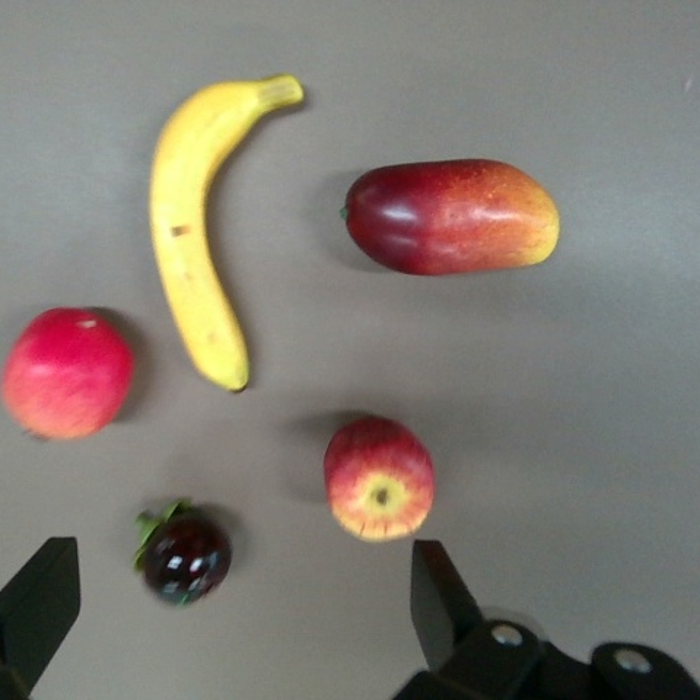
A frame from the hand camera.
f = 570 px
- Find the left/right offset of the apple at (379, 477) relative to the tips of the gripper.
[A] left 68 millimeters
[B] right 68 millimeters
- B
- How far to go forward till I'm level with the apple at (379, 477)?
[A] 162 millimeters
[B] 302 millimeters
- A
